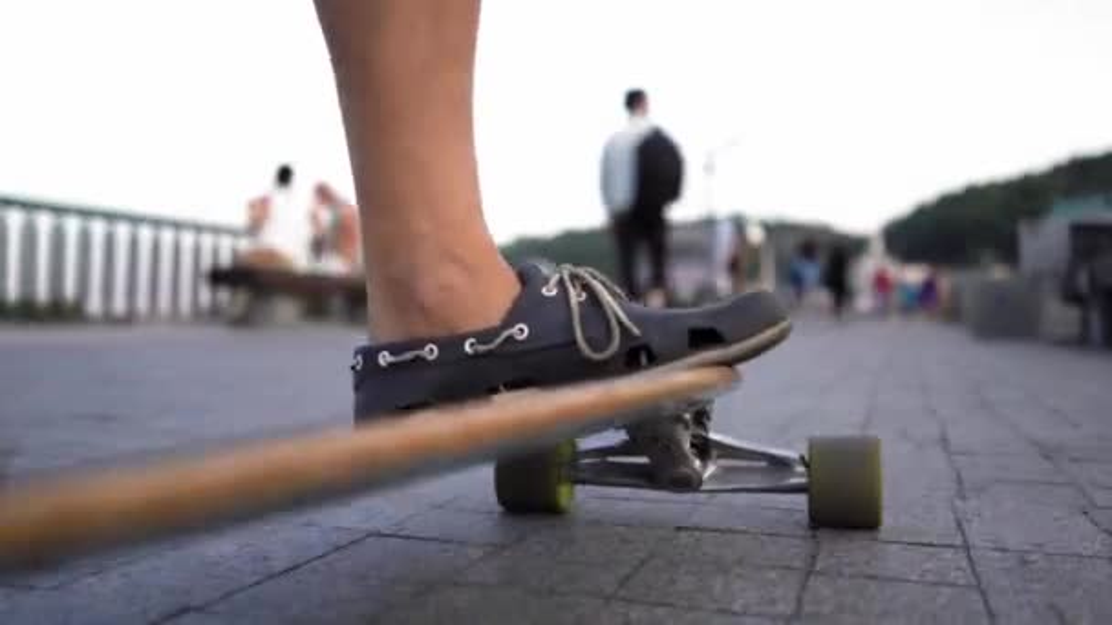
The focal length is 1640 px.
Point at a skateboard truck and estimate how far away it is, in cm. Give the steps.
Location: (721, 472)
Endpoints: (494, 468), (878, 476)
Size in the image = √((878 − 494)² + (476 − 468)²) = 384 px
Actual size ≈ 24.9 cm
Distance from the camera = focal length × actual size ÷ size in the image = 1640 × 24.9 ÷ 384 = 106.3 cm
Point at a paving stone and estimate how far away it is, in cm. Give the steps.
Location: (716, 587)
Endpoints: (628, 582), (798, 591)
Size in the image = √((798 − 628)² + (591 − 582)²) = 170 px
Actual size ≈ 10.0 cm
Distance from the camera = focal length × actual size ÷ size in the image = 1640 × 10.0 ÷ 170 = 96.5 cm
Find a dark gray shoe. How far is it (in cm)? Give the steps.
Location: (564, 346)
Endpoints: (355, 371), (787, 317)
Size in the image = √((787 − 355)² + (371 − 317)²) = 435 px
Actual size ≈ 26.2 cm
Distance from the camera = focal length × actual size ÷ size in the image = 1640 × 26.2 ÷ 435 = 98.8 cm
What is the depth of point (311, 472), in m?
0.77
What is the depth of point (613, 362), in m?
0.99
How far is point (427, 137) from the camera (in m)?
0.97
